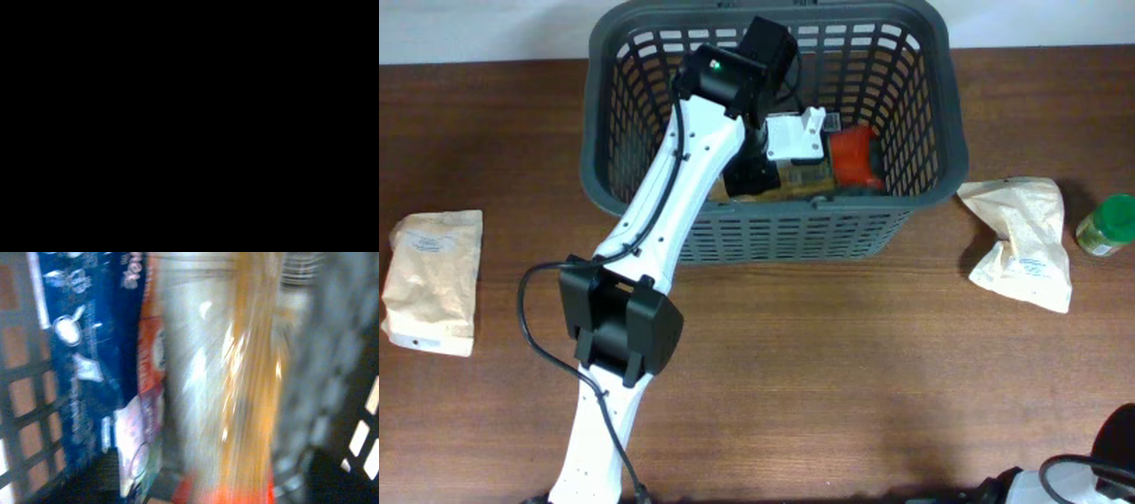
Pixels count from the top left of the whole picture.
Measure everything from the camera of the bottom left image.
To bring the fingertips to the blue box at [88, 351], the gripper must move 76 millimeters left, 23 millimeters up and 59 millimeters forward.
